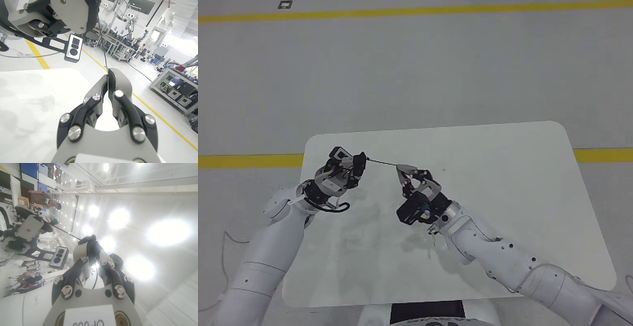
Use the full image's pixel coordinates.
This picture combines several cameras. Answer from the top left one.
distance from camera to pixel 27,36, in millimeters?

173 millimeters

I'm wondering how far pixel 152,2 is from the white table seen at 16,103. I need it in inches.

301.3 inches

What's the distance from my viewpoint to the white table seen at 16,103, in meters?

0.317 meters

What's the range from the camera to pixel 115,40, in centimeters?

373.1 centimeters

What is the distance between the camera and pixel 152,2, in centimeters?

458.4 centimeters

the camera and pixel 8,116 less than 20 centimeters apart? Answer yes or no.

No

